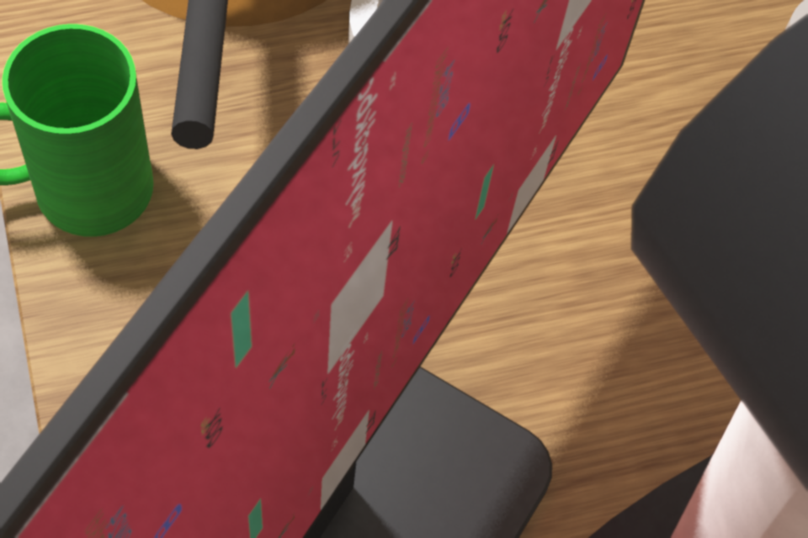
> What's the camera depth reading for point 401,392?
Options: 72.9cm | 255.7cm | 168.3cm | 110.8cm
72.9cm
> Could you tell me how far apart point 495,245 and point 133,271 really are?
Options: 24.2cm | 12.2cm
24.2cm
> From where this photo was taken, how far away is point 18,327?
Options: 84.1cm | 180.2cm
180.2cm
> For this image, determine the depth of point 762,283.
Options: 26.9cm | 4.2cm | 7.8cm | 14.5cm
26.9cm
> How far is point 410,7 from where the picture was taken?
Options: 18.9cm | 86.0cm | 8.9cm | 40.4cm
40.4cm
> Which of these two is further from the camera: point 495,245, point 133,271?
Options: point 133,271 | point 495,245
point 133,271
